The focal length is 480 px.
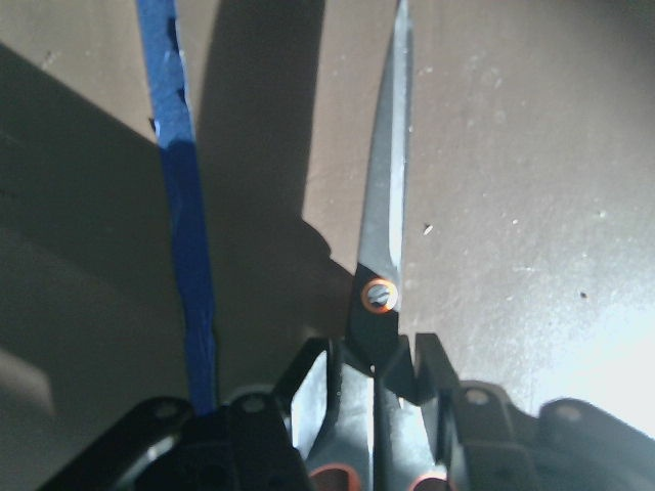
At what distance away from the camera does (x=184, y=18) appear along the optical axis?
0.412 ft

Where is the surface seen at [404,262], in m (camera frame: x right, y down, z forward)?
(0.021, 0.006, 0.147)

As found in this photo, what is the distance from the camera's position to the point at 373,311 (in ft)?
0.453

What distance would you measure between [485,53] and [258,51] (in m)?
0.064

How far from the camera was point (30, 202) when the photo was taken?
5.18 inches

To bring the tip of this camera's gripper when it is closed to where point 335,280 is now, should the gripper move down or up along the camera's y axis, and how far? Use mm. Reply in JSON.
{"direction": "up", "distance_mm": 27}

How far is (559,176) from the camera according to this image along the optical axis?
0.481 ft

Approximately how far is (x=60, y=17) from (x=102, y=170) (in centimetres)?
4.0

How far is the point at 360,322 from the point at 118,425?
67 mm

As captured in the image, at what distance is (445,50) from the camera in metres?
0.135

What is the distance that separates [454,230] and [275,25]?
7.8 cm

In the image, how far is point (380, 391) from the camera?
0.434 feet

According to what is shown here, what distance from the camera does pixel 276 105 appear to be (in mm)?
133

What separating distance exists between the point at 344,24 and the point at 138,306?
10.0 cm

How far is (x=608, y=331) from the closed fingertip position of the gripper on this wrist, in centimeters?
8.1

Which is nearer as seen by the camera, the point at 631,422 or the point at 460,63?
the point at 460,63

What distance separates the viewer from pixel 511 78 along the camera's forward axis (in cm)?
13.9

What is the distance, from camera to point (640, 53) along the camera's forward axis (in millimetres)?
141

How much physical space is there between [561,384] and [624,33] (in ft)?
0.369

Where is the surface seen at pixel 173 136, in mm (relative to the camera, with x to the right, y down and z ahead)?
(-45, -30, 132)

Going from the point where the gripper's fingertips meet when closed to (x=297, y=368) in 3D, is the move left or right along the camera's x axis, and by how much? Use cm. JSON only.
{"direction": "left", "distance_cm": 2.2}

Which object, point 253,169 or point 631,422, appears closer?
point 253,169

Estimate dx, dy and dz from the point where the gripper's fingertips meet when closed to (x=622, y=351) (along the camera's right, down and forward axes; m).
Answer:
(0.086, -0.002, 0.003)

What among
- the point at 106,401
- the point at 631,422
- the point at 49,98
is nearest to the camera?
the point at 49,98

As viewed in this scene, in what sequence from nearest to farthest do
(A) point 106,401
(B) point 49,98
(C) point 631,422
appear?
(B) point 49,98
(A) point 106,401
(C) point 631,422

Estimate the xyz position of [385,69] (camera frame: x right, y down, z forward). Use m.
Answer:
(0.014, -0.049, 0.134)
